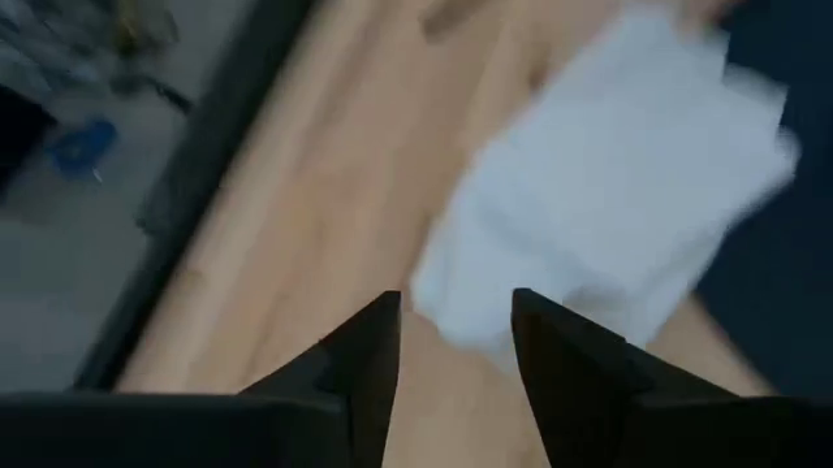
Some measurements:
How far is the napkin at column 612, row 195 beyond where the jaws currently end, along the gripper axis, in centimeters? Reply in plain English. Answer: Moving straight along its axis, the tool tip reaches the level of the napkin at column 612, row 195 after 14.5 cm.
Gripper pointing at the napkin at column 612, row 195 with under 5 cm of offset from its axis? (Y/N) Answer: N
